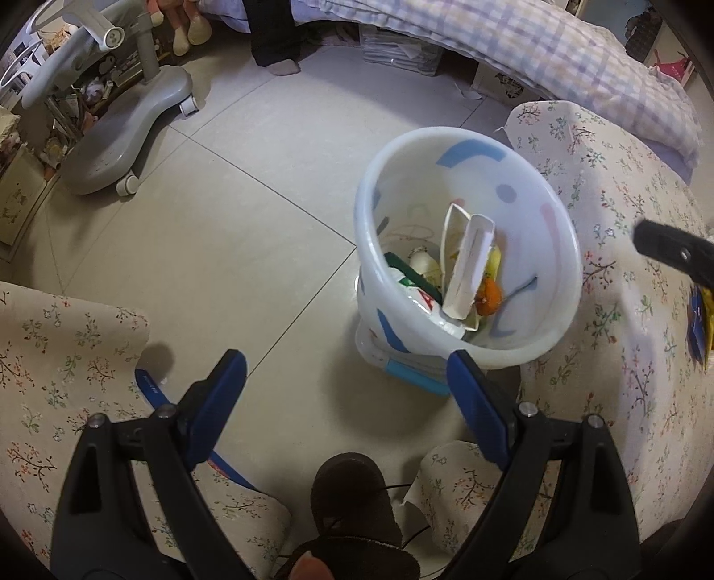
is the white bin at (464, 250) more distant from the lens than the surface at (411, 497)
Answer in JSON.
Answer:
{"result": false}
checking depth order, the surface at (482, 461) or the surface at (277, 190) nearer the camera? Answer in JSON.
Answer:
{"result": "surface at (482, 461)"}
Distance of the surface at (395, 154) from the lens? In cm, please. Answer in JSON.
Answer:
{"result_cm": 17.6}
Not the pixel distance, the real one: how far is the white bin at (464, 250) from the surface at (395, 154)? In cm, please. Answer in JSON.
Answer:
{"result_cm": 10.3}
